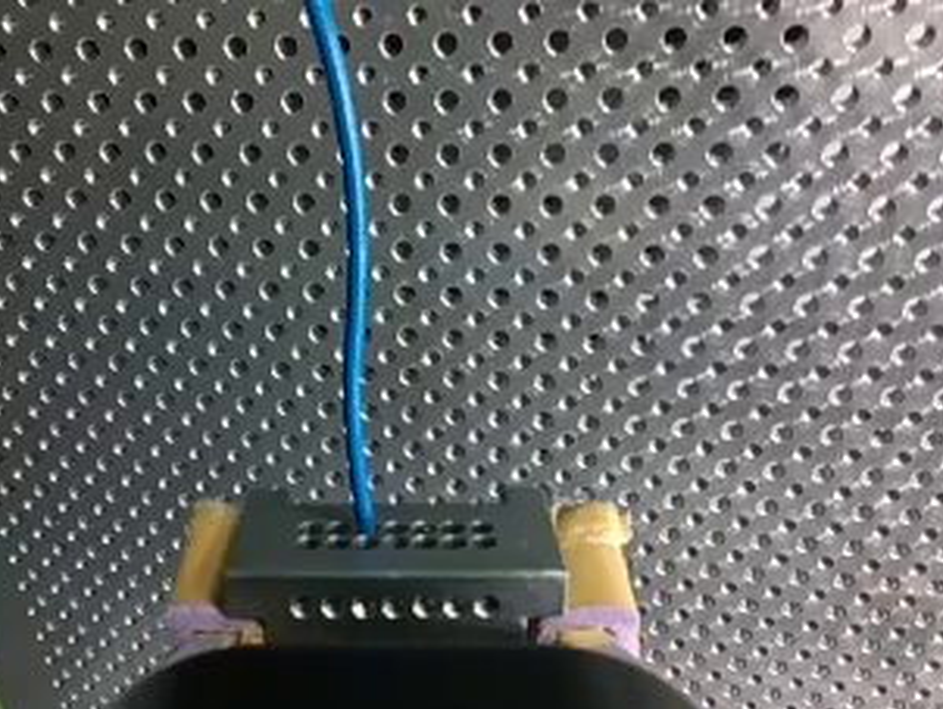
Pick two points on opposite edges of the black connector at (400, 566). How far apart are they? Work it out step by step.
Real size ≈ 4.0 cm
Opposite edges: (226, 566), (560, 566)
Apparent size = 560 − 226 = 334 px
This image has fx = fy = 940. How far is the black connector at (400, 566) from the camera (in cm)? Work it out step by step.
Distance from the camera = focal length × real size / apparent size = 940 × 4.0 / 334 = 11.3 cm
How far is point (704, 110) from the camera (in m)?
0.340
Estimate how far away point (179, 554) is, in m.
0.505
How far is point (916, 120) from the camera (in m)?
0.330
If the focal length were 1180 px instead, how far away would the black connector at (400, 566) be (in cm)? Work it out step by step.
Distance from the camera = focal length × real size / apparent size = 1180 × 4.0 / 334 = 14.1 cm
